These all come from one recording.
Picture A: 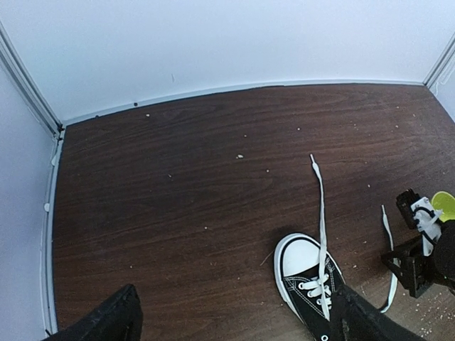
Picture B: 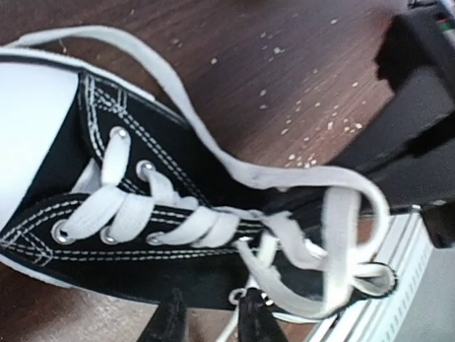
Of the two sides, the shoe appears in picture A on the right.
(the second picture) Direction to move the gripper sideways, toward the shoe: left.
